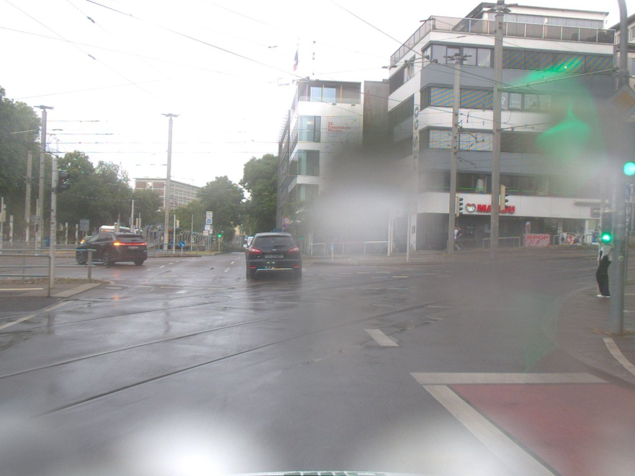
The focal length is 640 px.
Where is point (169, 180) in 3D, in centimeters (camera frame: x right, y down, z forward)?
(-1245, -460, 5368)

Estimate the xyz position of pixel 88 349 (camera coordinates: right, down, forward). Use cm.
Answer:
(-299, 139, 829)

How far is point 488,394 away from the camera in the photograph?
649 cm

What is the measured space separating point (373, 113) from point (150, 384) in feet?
190

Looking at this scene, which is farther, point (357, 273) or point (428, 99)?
point (428, 99)

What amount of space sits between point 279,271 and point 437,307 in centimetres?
720

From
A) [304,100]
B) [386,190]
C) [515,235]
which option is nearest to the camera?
[515,235]

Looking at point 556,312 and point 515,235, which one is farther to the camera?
point 515,235

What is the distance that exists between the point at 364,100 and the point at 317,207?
43.8 feet

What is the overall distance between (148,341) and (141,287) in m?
8.65

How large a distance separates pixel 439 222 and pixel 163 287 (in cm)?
4648

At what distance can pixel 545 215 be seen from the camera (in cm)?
5328

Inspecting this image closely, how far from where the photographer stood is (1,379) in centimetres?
663

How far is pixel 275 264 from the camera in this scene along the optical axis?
64.2ft

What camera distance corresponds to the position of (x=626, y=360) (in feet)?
25.8

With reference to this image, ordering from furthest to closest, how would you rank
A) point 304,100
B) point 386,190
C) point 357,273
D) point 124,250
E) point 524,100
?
point 304,100, point 386,190, point 524,100, point 124,250, point 357,273

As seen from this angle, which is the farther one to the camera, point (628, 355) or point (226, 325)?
point (226, 325)

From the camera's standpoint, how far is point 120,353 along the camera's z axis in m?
8.15

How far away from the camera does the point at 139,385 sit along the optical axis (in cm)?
641

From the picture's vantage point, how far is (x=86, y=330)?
399 inches

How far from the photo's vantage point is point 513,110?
50.1 meters

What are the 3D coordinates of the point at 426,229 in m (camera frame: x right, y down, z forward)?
(10.02, -0.79, 58.99)

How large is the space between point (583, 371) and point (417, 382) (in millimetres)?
2162
